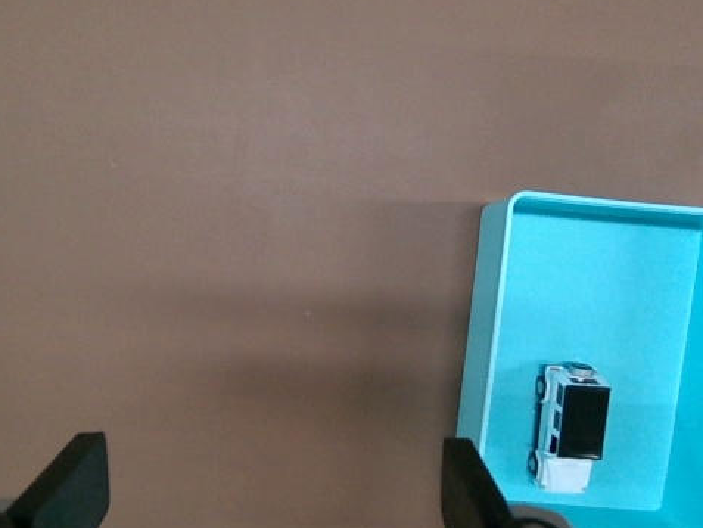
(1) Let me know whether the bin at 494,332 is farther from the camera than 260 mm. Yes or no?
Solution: Yes.
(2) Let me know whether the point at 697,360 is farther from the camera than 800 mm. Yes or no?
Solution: No.
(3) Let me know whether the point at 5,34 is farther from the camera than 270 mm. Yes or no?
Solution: Yes.
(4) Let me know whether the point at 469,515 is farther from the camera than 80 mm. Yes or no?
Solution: Yes.
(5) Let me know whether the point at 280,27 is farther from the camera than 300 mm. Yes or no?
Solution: Yes.
